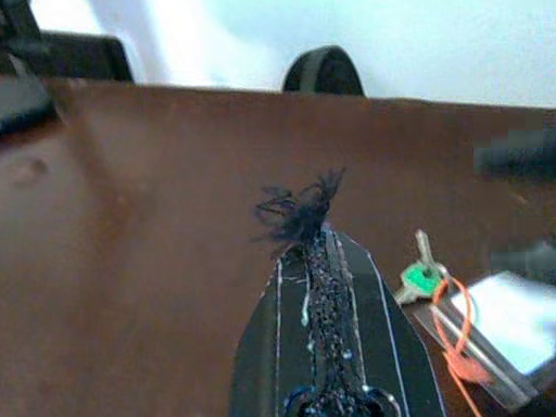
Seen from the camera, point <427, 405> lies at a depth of 6.4 cm.
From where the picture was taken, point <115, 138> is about 37.3 cm away.
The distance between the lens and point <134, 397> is 21.9 cm.
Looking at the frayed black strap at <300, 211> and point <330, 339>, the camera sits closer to point <330, 339>.
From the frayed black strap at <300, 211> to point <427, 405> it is 4.5 cm.
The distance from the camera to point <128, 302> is 25.7 cm.
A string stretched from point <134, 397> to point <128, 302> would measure 5.7 cm.
